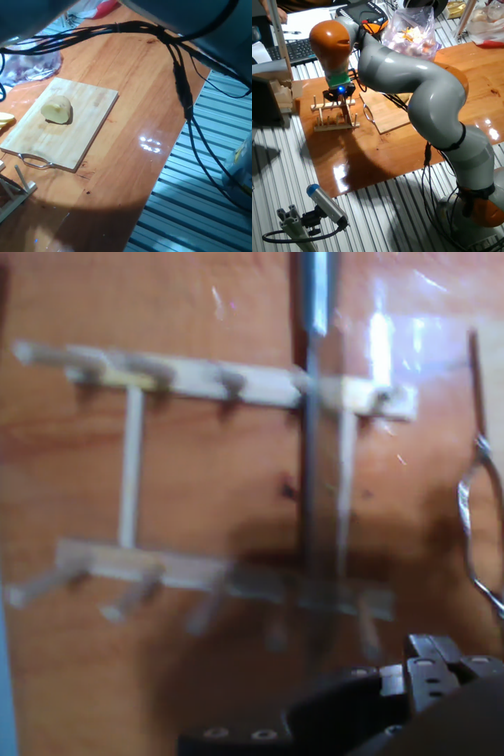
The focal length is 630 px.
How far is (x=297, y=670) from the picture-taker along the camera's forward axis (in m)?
0.416

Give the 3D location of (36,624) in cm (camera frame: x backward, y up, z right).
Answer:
(-43.8, -7.9, -14.1)

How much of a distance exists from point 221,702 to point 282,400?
202 millimetres

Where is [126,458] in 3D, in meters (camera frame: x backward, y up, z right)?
(-0.415, 0.029, -0.079)

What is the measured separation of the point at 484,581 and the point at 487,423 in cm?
10.2

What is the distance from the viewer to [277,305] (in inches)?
15.52

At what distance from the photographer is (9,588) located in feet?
1.439

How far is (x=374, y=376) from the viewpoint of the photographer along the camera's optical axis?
0.390 m

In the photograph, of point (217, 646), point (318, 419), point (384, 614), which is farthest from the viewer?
point (217, 646)

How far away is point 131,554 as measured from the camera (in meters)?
0.411

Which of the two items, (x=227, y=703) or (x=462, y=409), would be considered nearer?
(x=462, y=409)

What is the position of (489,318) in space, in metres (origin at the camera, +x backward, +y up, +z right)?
(-0.377, 0.114, 0.145)

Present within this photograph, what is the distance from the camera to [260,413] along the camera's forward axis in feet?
1.321

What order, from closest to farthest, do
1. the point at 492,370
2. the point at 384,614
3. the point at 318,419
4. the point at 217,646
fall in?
1. the point at 318,419
2. the point at 492,370
3. the point at 384,614
4. the point at 217,646

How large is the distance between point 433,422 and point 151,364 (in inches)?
6.82

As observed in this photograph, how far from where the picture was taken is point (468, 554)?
391 millimetres

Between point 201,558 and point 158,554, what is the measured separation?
1.04 inches

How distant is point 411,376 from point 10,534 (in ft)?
0.911

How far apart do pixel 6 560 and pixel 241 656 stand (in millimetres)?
166

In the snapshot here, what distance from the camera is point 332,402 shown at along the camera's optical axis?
1.130ft

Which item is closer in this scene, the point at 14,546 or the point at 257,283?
the point at 257,283

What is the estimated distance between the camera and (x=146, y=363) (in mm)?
371

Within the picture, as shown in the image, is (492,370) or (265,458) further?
(265,458)
